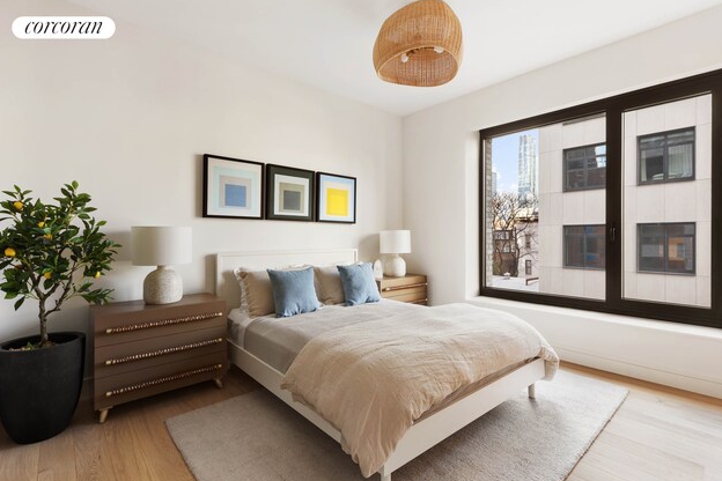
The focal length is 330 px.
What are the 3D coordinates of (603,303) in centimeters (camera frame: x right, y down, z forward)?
(227, 59, 313)

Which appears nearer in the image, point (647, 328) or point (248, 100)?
point (647, 328)

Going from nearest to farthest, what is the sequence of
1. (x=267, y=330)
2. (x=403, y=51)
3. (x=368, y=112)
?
(x=403, y=51)
(x=267, y=330)
(x=368, y=112)

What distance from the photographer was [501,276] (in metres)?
4.01

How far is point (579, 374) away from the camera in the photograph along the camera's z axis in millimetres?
2880

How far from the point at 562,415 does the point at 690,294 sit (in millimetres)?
1740

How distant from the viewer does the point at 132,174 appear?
8.55 feet

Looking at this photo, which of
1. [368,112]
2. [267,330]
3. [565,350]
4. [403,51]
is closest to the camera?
[403,51]

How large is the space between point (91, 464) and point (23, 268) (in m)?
1.16

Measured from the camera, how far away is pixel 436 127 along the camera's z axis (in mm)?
4232

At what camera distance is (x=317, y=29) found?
2.65 metres

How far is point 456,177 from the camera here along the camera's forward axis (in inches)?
158

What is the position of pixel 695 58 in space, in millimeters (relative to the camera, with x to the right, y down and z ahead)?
(2513, -1367, 2509)

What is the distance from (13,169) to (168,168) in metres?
0.91

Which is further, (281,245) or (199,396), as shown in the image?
(281,245)

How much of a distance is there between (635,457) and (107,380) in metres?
3.12

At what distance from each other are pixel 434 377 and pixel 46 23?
338 cm

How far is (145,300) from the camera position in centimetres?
245

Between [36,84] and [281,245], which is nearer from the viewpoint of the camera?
[36,84]

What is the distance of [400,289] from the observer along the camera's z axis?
4.01 m

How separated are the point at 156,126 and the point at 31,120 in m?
0.74

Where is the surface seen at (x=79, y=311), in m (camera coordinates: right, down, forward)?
(-2.03, 0.51, 2.40)

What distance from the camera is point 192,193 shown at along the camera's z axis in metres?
2.90
